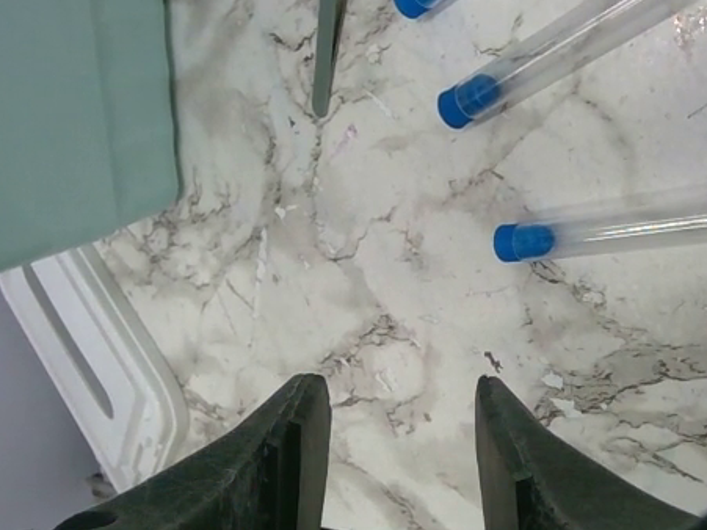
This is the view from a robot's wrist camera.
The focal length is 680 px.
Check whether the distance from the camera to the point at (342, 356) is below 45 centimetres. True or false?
True

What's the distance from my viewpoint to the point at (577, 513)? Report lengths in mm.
Estimated at 71 millimetres.

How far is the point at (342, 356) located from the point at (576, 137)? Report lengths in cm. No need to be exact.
They're about 17 centimetres apart.

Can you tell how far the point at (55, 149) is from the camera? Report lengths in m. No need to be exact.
About 0.33 metres.

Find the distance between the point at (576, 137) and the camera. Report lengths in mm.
It's about 200 millimetres away.

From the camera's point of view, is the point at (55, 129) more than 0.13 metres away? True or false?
True

